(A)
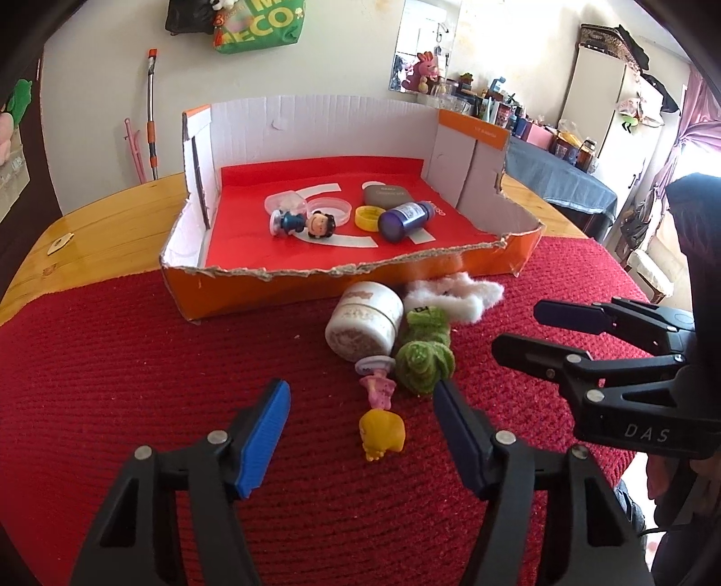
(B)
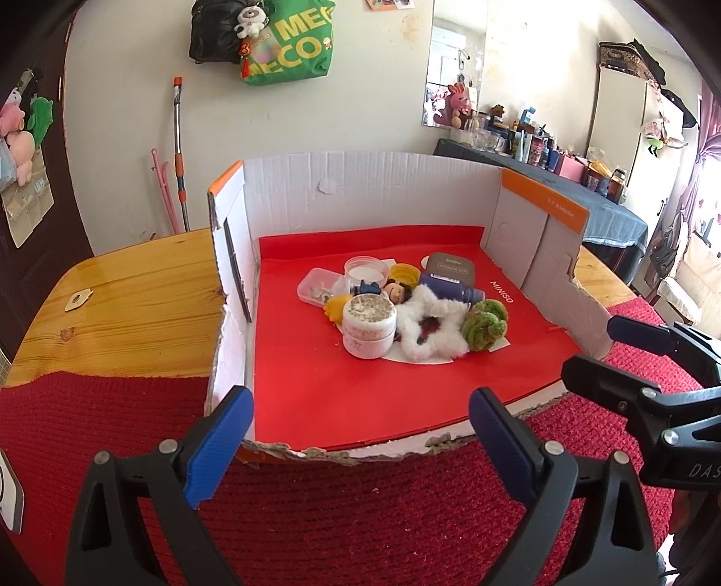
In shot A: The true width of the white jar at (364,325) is 3.3 centimetres.
